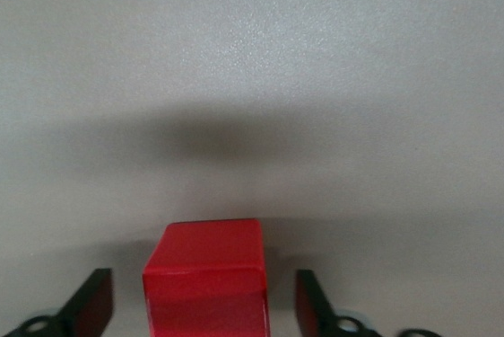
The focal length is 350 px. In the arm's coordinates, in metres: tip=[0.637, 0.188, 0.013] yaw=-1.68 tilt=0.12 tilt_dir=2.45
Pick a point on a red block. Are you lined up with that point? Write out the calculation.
Red block: pixel (204, 272)
Where the gripper would land: (204, 280)
Offset right in the picture: about 0.004 m
Offset up in the picture: about 0.018 m
Picture right, in the arm's axes = (cos(yaw), sin(yaw)) = (cos(-1.68), sin(-1.68)) = (-0.109, -0.994)
Picture up, in the arm's axes = (-sin(yaw), cos(yaw)) = (0.994, -0.109)
Move = offset right * picture right + offset up * picture up = 0.004 * (-0.109, -0.994) + 0.018 * (0.994, -0.109) = (0.017, -0.006) m
Target = tip + move = (0.637, 0.188) + (0.017, -0.006) = (0.654, 0.182) m
Length of the move = sqrt(0.017^2 + (-0.006)^2) = 0.018 m
Lined up (within 0.02 m)? 0.018 < 0.02, so yes
